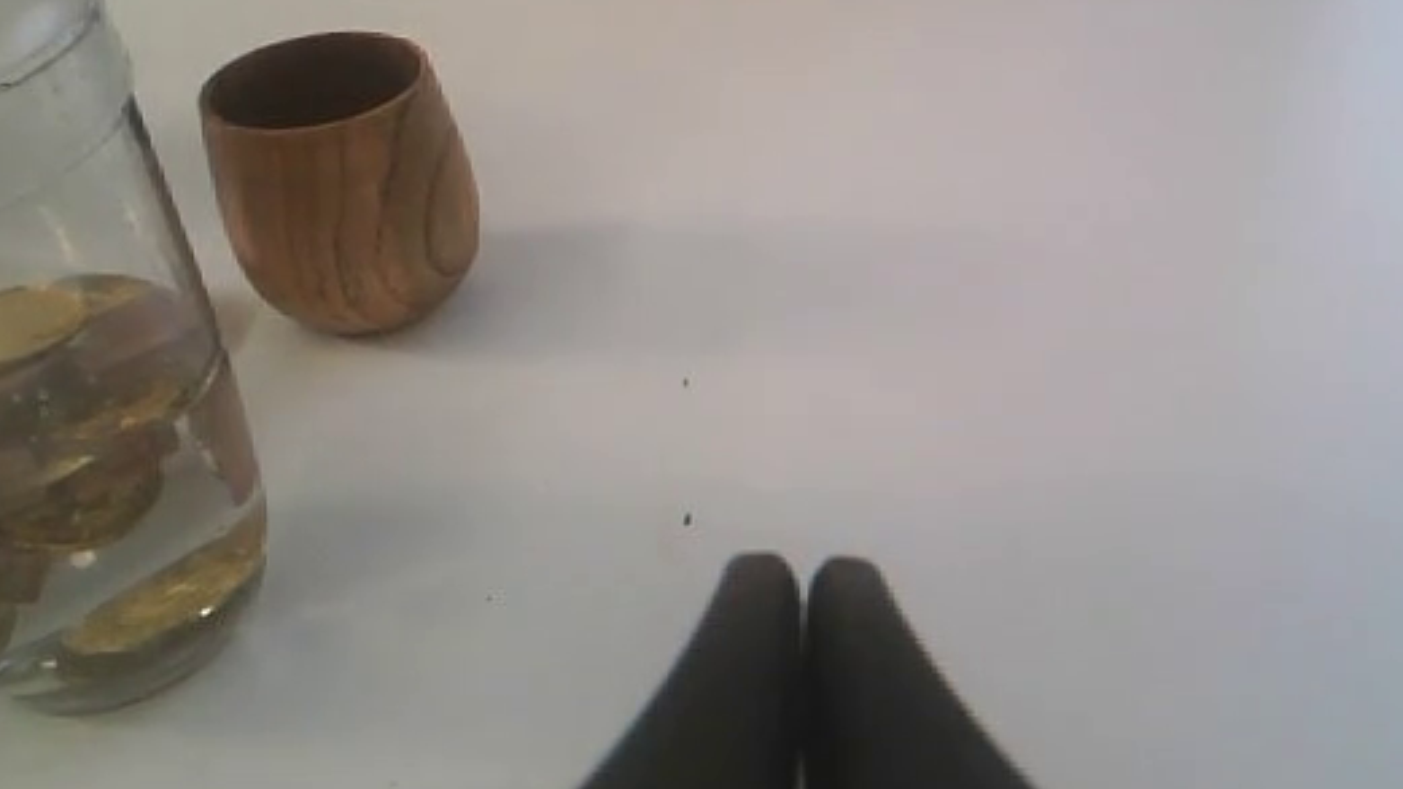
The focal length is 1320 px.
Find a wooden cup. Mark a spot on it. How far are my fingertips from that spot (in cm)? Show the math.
Where the fingertips would meet: pixel (800, 706), depth ≈ 12.0 cm
Wooden cup: pixel (340, 162), depth ≈ 38.0 cm
Ahead = object depth − fingertip depth = 38.0 − 12.0 = 26.0 cm
Right of the fingertips ≈ -12.8 cm
Down from the fingertips ≈ -8.2 cm
Straight-line distance = √(ahead² + right² + down²) = √(26.0² + (-12.8)² + (-8.2)²) = 30.1 cm
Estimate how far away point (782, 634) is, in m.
0.10
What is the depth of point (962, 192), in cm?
49.0
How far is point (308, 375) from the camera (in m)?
0.42
